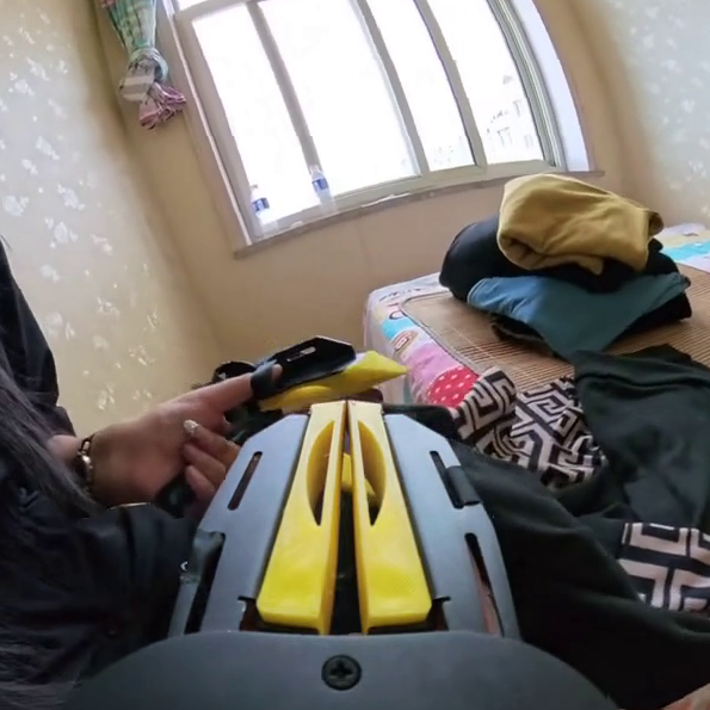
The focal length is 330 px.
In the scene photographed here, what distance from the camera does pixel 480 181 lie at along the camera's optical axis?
156.3 centimetres

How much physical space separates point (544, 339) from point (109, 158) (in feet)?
5.403

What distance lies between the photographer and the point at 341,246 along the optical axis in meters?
1.595

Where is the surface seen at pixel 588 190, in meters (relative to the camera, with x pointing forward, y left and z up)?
(0.512, -0.435, 0.326)

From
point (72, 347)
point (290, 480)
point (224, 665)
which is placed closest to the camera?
point (224, 665)

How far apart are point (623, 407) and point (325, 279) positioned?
1.441m

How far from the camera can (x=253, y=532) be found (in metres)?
0.066

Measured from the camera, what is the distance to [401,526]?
0.070 metres

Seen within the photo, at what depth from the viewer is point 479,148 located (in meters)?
1.602

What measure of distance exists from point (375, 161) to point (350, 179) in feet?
0.537

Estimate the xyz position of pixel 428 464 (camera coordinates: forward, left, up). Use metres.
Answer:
(0.088, -0.021, -0.030)

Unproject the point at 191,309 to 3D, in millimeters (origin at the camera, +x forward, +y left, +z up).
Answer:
(1472, 764, 235)

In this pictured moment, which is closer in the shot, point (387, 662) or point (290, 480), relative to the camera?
point (387, 662)

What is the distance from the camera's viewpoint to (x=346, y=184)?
1.627 meters

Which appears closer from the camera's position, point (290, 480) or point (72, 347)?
point (290, 480)

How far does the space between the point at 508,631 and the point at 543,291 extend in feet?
1.896

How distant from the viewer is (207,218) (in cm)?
146.9

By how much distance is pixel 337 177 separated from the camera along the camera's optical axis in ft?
5.282

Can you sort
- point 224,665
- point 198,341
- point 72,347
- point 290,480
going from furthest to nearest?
point 198,341, point 72,347, point 290,480, point 224,665

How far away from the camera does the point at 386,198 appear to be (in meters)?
1.570

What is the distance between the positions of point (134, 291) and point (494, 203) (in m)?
1.713

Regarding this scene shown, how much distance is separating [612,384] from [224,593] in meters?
0.480

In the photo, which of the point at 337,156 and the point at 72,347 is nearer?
the point at 72,347
